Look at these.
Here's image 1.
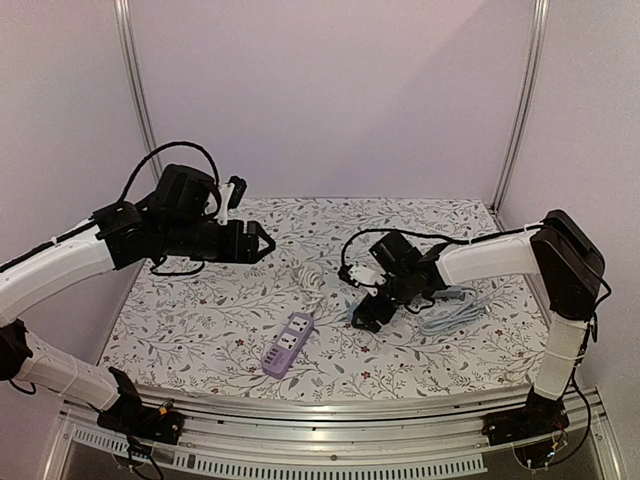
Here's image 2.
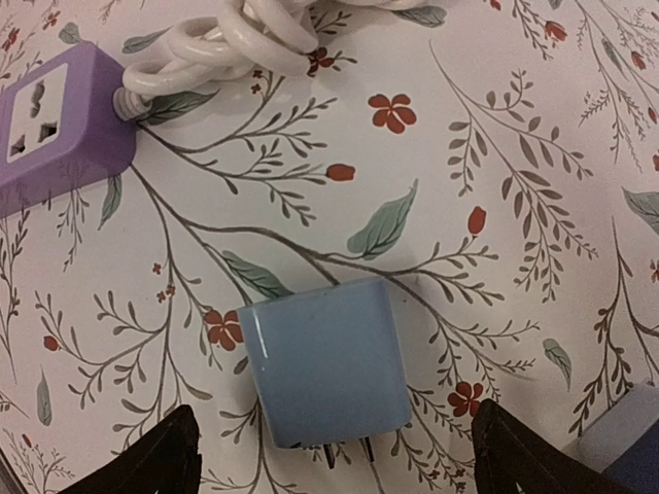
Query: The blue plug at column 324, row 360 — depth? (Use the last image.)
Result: 8.6 cm.
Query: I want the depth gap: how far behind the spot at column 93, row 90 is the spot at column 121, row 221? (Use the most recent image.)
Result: I'd say 2.5 cm.
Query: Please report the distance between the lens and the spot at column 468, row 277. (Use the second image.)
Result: It's about 11.2 cm away.
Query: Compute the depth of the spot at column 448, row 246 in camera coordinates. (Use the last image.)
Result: Roughly 11.3 cm.
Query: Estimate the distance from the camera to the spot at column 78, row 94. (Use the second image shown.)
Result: 9.4 cm.
